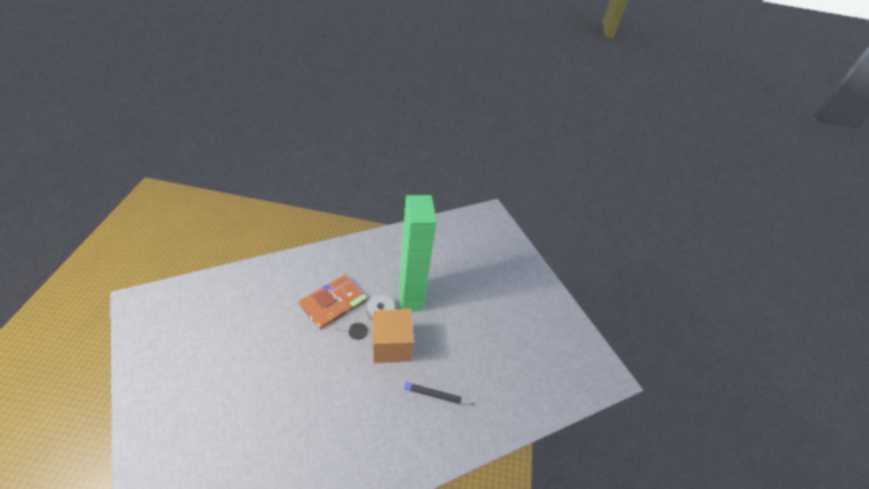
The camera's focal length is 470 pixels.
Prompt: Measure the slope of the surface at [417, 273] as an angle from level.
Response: ~90 deg.

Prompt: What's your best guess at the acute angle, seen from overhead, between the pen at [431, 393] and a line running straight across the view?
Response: ~13 deg.

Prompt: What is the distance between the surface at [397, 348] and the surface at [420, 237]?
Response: ~161 millimetres.

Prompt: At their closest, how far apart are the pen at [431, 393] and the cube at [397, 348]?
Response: ~34 millimetres.

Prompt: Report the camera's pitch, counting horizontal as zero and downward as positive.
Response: ~47 deg.

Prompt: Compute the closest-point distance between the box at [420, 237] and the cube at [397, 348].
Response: ~31 millimetres.

